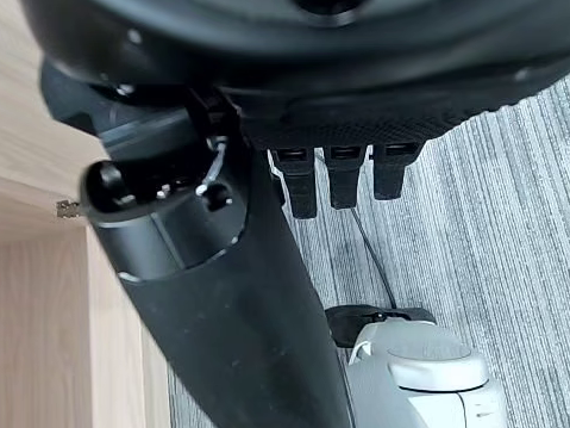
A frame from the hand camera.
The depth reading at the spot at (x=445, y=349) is 27.5 cm.
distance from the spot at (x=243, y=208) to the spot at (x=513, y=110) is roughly 67.4 cm
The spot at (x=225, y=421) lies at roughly 8.1 cm from the camera.
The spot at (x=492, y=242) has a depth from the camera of 55.8 cm.
